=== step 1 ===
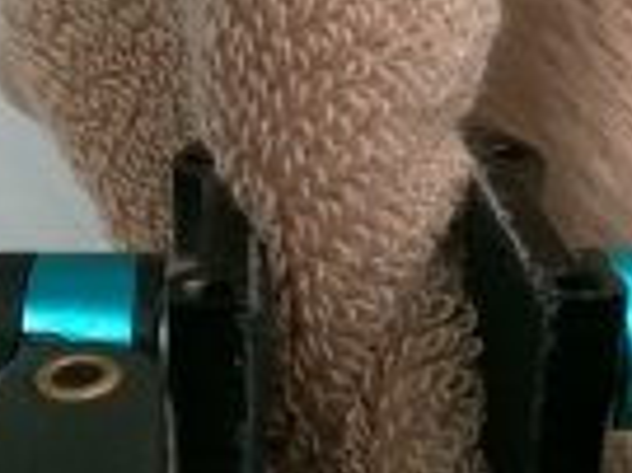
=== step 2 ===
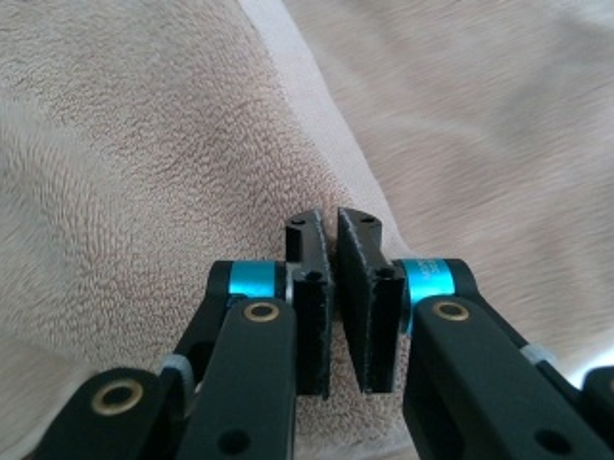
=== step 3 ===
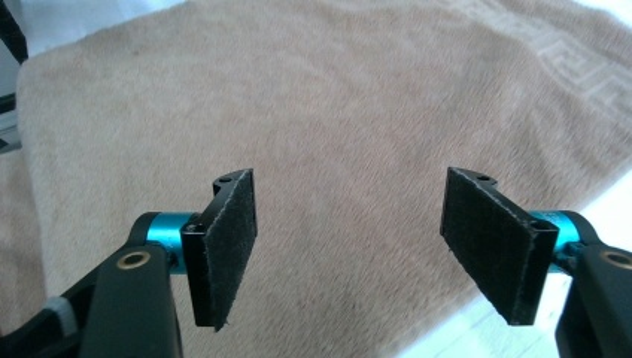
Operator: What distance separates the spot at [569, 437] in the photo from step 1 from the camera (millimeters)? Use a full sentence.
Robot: Relative to the camera, the spot at [569, 437] in the photo from step 1 sits at a depth of 82 mm.
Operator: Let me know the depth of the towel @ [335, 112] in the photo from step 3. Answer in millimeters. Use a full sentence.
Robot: The towel @ [335, 112] in the photo from step 3 sits 237 mm from the camera.
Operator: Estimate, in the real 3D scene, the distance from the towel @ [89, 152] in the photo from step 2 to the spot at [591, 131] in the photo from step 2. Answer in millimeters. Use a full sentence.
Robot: From the towel @ [89, 152] in the photo from step 2 to the spot at [591, 131] in the photo from step 2 it is 232 mm.
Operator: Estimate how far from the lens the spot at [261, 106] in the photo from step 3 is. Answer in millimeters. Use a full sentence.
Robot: The range from the camera to the spot at [261, 106] in the photo from step 3 is 243 mm.
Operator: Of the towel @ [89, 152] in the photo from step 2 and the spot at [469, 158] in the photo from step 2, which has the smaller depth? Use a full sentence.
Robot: Checking the towel @ [89, 152] in the photo from step 2 against the spot at [469, 158] in the photo from step 2, the one with less depth is the towel @ [89, 152] in the photo from step 2.
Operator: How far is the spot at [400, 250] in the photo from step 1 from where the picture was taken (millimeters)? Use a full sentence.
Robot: The distance from the camera to the spot at [400, 250] in the photo from step 1 is 91 mm.
